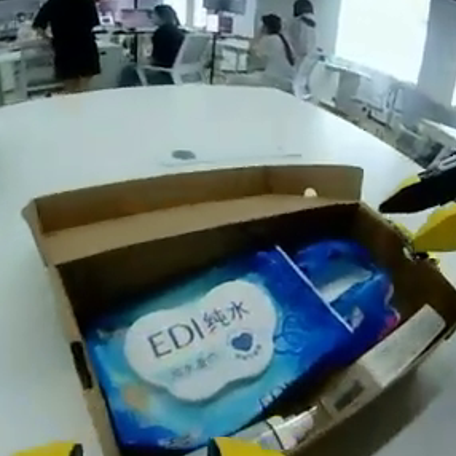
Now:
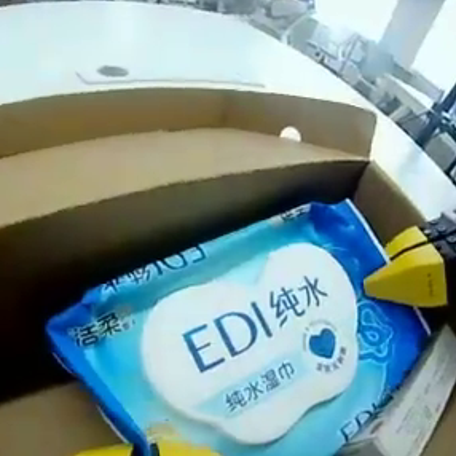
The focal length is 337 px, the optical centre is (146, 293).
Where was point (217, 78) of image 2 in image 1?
[264, 154]
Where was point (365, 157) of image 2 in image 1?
[357, 200]
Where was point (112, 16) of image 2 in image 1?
[178, 102]
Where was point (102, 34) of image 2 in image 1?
[171, 120]
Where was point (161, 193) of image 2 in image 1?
[220, 230]
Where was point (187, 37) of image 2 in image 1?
[239, 117]
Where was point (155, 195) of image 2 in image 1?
[217, 230]
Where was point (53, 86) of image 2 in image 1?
[141, 168]
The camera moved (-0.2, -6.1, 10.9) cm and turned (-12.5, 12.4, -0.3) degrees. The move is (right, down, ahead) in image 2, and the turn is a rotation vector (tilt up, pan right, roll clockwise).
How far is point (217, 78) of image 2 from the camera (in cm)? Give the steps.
Same point in image 1: (264, 154)
Lens distortion: too large to triangulate
Depth by eye ~ 40.8 cm
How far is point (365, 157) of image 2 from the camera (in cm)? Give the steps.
Same point in image 1: (357, 200)
Lens distortion: too large to triangulate
Depth by eye ~ 18.4 cm
